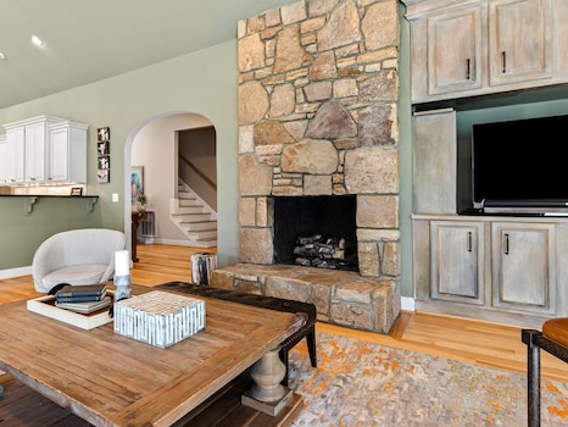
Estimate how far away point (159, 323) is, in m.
1.444
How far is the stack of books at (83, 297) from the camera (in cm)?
172.5
